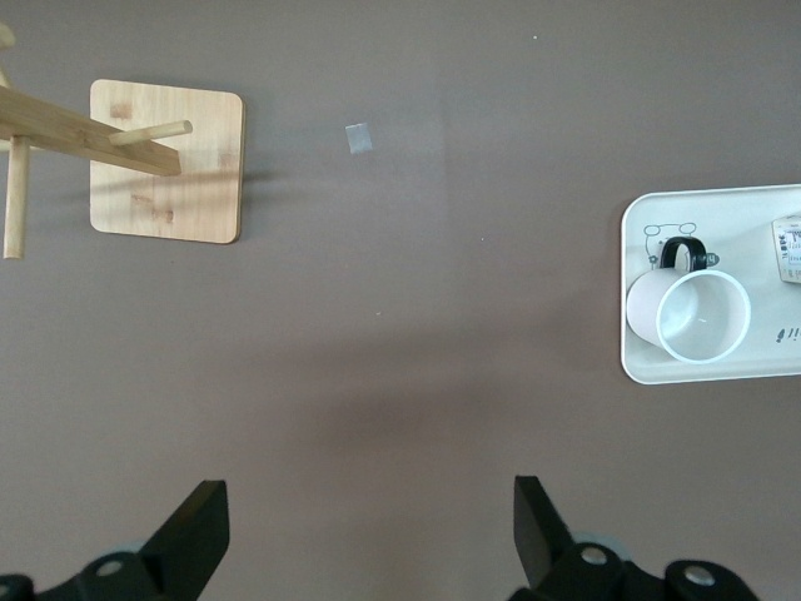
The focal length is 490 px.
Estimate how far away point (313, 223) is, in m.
0.541
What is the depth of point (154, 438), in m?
0.574
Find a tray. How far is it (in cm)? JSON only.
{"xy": [730, 219], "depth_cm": 54.4}
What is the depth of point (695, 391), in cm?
57.4
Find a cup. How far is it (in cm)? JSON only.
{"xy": [693, 313], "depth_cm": 56.0}
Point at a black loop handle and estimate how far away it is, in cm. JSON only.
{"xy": [693, 244], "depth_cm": 48.1}
